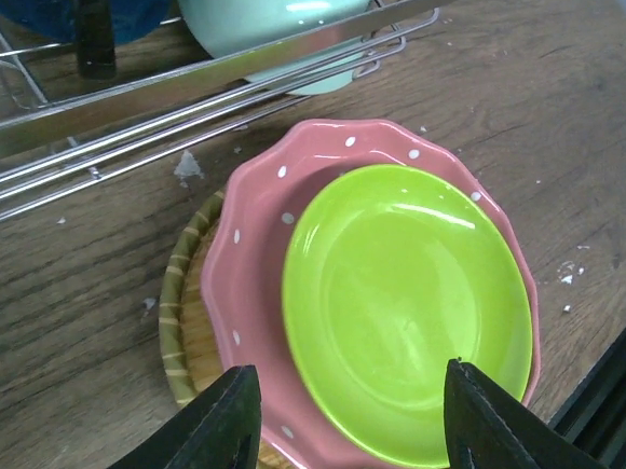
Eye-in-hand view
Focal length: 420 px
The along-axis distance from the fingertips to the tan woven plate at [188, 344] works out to 8 centimeters.
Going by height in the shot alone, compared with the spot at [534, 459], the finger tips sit higher.
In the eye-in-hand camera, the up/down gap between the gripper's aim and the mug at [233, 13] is 8 centimeters up.
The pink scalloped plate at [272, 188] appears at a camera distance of 21 centimeters.
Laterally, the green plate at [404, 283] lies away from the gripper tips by 3 centimeters right.
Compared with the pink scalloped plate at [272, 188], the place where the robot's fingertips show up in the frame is lower.
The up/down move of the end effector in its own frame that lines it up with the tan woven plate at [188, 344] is 5 centimeters down.
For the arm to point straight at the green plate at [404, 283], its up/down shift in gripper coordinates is 5 centimeters down.
